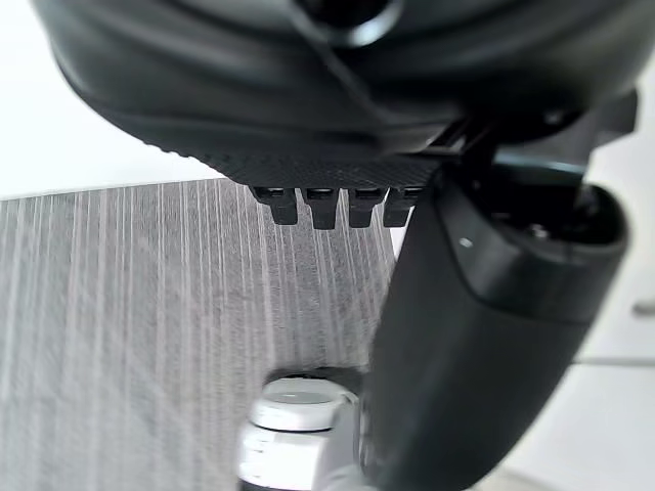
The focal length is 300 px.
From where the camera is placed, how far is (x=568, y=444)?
239mm

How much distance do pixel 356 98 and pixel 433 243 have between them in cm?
3.0

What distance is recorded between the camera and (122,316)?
24.01 inches

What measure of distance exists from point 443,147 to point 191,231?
695 millimetres

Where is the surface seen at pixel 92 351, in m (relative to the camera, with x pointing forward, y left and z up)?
(0.592, 0.483, -0.175)

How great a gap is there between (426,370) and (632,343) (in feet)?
0.629

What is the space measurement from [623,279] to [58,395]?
2.762 ft

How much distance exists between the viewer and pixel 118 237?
0.646 m

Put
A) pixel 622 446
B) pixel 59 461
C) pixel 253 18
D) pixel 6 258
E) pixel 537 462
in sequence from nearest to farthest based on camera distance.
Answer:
pixel 253 18, pixel 622 446, pixel 537 462, pixel 59 461, pixel 6 258

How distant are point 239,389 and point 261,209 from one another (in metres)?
0.378

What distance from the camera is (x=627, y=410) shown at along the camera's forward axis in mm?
186

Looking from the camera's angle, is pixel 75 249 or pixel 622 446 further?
pixel 75 249

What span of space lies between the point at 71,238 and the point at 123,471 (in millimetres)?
470

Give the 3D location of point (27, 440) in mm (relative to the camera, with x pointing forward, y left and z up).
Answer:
(554, 589, -335)

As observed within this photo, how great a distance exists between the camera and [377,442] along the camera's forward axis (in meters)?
0.084

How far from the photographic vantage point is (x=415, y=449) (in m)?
0.074

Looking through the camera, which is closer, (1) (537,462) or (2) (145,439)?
(1) (537,462)

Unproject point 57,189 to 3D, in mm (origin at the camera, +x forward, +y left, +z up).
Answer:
(661, 618, 156)

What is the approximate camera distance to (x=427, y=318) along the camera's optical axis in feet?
0.206

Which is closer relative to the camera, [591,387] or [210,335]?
[591,387]

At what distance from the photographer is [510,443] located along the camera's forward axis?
0.209 ft

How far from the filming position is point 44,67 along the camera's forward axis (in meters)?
0.402

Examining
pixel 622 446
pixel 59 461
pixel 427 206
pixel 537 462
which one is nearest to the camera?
pixel 427 206
